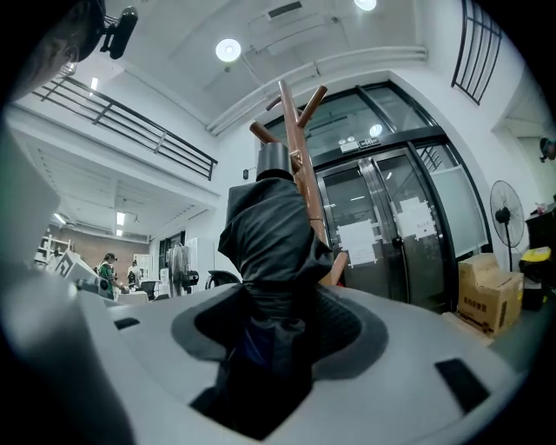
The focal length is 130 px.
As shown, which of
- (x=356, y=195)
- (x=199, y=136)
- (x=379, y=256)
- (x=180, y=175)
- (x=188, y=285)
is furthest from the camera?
(x=199, y=136)

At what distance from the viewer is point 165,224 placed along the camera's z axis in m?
3.65

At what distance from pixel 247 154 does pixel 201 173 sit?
108.7cm

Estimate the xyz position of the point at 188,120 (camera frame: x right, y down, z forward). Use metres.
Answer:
(-2.169, -2.442, 2.351)

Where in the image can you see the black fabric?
(274, 235)

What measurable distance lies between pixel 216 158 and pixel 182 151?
0.93 m

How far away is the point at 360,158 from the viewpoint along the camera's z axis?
164.0 cm

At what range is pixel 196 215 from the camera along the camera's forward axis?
286.6 cm

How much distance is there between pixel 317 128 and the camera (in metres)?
2.24

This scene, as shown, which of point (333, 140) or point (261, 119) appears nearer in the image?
point (333, 140)

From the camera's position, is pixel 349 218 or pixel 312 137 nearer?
pixel 349 218

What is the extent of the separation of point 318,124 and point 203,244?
321.6 centimetres

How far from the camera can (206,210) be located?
2.69 meters

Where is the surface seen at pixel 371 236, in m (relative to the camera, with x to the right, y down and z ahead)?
(1.170, 0.202, 1.443)

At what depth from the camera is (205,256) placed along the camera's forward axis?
2.16 metres

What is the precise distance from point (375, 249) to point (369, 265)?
8.20 inches

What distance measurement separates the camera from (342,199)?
5.627ft

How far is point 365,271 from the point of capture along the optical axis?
4.598ft
